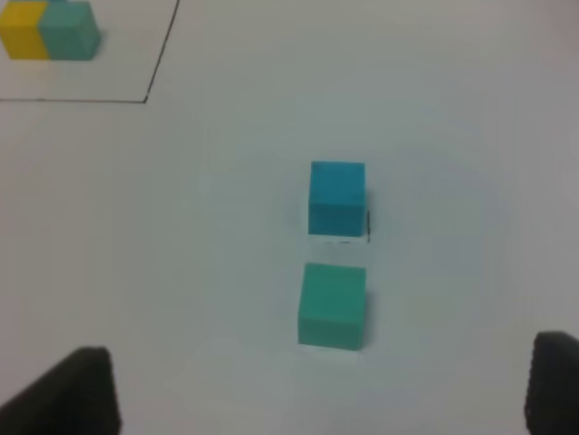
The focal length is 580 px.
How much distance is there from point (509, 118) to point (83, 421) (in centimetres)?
48.8

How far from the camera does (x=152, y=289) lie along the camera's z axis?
413mm

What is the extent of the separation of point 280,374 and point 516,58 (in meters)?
0.391

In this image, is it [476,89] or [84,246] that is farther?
[476,89]

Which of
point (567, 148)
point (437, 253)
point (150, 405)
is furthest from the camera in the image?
point (567, 148)

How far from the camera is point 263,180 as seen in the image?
476 millimetres

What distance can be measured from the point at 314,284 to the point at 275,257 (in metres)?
0.062

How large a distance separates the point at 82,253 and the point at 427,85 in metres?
0.336

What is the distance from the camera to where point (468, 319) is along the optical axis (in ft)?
1.297

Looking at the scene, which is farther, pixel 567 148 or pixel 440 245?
pixel 567 148

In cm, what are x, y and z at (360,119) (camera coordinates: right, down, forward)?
(6.3, -8.7, 51.9)

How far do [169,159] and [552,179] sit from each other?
31.4 centimetres

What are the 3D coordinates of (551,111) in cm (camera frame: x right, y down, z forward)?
(23.3, -9.4, 52.1)

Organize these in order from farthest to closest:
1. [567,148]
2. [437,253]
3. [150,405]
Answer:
1. [567,148]
2. [437,253]
3. [150,405]

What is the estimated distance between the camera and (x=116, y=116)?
1.726 ft

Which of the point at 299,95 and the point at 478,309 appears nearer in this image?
the point at 478,309

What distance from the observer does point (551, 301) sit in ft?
1.322

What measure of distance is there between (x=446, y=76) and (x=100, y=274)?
0.358 metres

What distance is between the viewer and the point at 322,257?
42.9 centimetres

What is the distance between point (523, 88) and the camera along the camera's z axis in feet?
1.773

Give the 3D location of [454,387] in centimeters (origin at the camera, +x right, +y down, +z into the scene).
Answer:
(10.3, 10.6, 36.6)

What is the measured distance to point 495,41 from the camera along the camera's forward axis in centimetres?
58.5

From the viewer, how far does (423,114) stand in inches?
20.51
